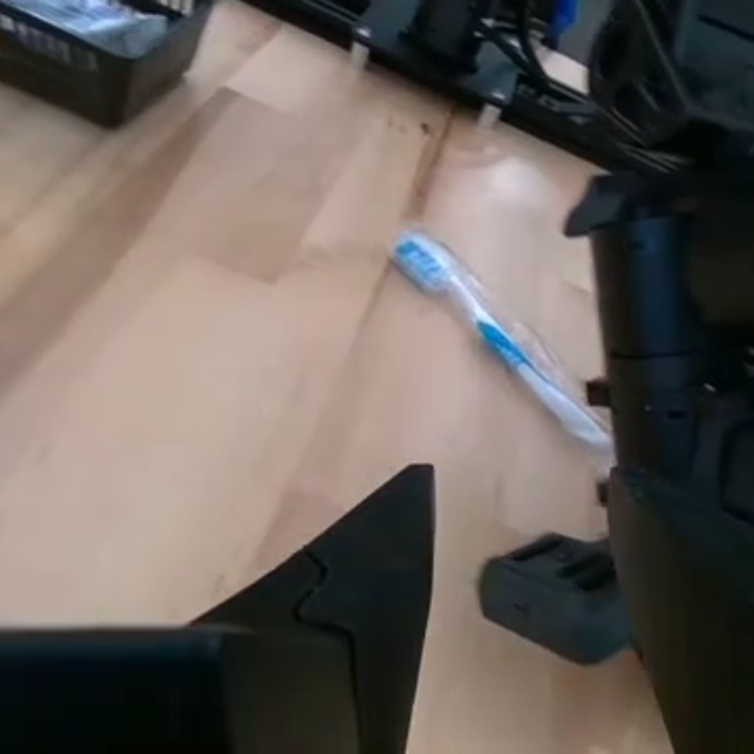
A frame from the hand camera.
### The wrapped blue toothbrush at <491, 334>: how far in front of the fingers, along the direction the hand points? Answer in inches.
10.0 in

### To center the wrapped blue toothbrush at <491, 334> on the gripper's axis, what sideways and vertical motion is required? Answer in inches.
right by 0.1 in, down by 1.7 in

